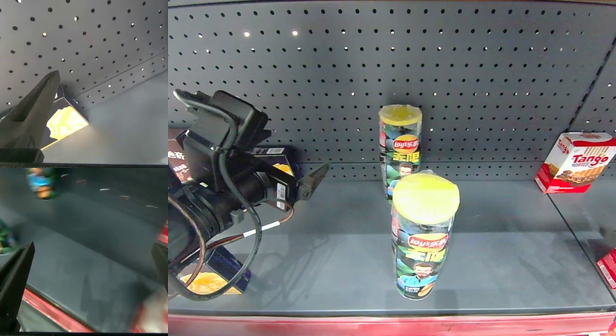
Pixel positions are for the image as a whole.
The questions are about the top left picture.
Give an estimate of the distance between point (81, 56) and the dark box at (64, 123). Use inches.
The distance is about 4.9 inches.
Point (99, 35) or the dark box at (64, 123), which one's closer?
I'd say point (99, 35).
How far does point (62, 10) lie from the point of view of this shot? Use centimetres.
It's 17.5 centimetres away.
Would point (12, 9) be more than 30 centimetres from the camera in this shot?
no
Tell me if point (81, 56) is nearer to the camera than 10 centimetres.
no
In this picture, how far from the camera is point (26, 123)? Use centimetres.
8.2 centimetres from the camera.
